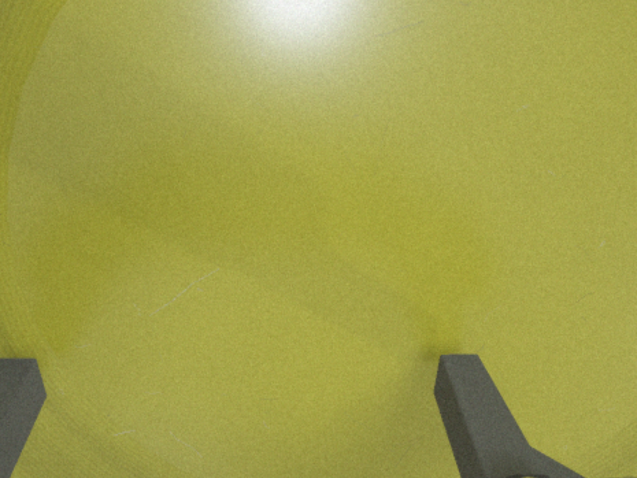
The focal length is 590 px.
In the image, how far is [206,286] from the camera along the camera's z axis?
0.114 meters

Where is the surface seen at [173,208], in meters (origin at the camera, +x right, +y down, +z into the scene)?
(-0.027, -0.006, 0.106)

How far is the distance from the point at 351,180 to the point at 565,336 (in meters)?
0.057

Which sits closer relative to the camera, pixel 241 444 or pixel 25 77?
pixel 25 77

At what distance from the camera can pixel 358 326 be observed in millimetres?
120

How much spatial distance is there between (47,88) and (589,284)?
10.6 centimetres

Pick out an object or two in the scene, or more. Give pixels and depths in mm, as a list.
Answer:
- plate [278, 222]: 108 mm

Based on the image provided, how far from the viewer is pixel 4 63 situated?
0.300ft

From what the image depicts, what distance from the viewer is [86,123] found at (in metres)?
0.098

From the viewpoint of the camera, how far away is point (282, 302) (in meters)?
0.116

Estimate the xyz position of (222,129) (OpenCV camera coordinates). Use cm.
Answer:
(-1.6, -1.9, 10.0)

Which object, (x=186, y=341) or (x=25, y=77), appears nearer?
(x=25, y=77)

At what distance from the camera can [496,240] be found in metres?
0.112

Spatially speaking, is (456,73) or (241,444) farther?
(241,444)

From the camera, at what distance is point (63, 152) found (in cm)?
10.0

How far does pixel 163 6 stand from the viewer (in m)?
0.090

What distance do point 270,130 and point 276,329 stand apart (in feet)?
0.137

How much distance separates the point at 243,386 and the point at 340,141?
5.8 centimetres
